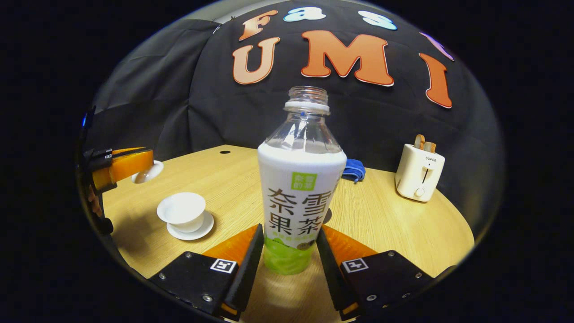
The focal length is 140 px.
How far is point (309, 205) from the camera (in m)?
0.079
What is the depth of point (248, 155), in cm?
56.7
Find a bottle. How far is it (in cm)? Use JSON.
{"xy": [302, 157], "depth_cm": 6.9}
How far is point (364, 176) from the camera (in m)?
0.399
